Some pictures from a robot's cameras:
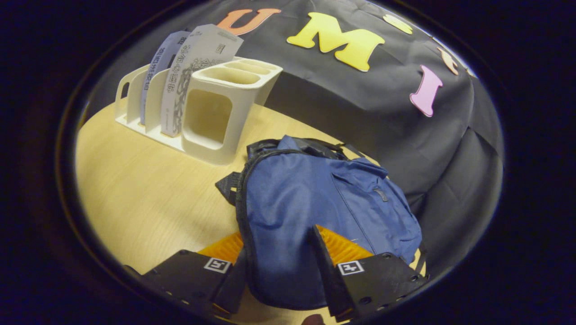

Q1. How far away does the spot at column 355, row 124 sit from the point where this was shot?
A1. 22.4 inches

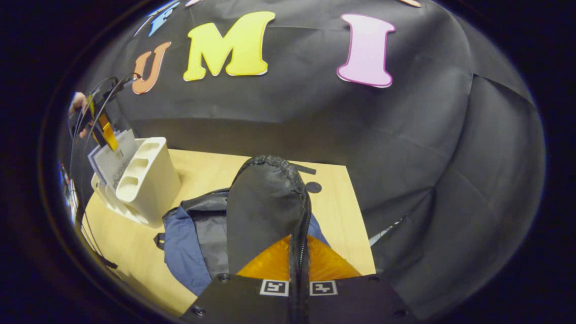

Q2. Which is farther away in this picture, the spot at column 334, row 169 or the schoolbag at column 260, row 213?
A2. the spot at column 334, row 169

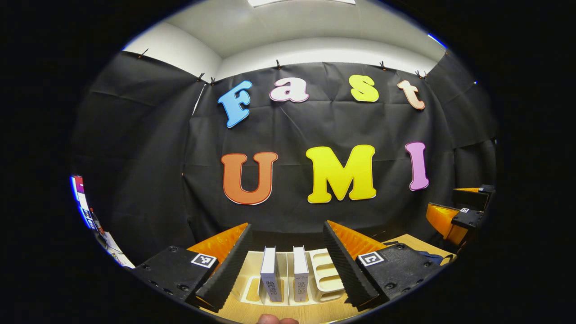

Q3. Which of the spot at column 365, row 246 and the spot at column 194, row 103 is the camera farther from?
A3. the spot at column 194, row 103

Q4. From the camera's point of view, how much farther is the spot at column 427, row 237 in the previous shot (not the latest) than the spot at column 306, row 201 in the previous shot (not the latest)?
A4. 12.3 inches

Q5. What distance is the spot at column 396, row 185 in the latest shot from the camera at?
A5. 21.2 inches

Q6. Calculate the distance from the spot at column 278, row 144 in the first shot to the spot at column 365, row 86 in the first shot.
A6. 19.7 inches

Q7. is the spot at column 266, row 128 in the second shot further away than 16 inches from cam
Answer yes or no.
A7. yes

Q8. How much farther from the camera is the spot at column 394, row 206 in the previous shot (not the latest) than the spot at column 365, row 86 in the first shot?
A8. 9.1 inches

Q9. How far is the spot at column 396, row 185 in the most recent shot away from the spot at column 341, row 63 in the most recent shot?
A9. 33.5 inches

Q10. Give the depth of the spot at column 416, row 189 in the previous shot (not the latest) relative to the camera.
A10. 22.7 inches

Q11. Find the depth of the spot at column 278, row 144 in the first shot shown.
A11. 11.3 inches

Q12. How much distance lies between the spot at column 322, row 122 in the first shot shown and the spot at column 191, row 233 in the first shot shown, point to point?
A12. 25.4 inches

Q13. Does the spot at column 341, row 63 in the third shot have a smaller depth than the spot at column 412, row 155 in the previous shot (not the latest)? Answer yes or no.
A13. no

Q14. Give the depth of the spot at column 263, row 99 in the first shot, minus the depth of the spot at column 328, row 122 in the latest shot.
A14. -11.3 inches

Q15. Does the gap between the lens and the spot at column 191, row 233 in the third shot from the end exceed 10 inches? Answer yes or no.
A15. no

